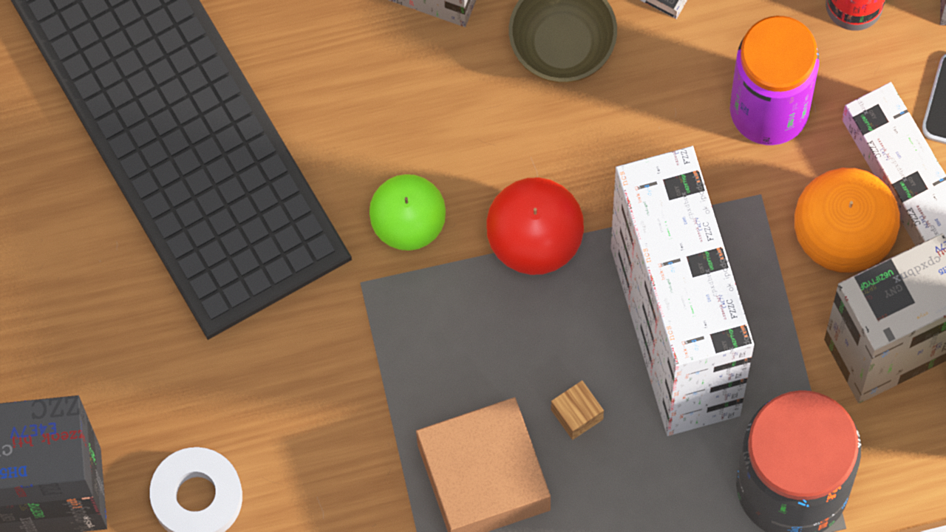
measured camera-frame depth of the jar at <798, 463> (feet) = 10.4
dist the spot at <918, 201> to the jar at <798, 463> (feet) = 0.9
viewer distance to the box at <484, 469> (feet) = 10.7
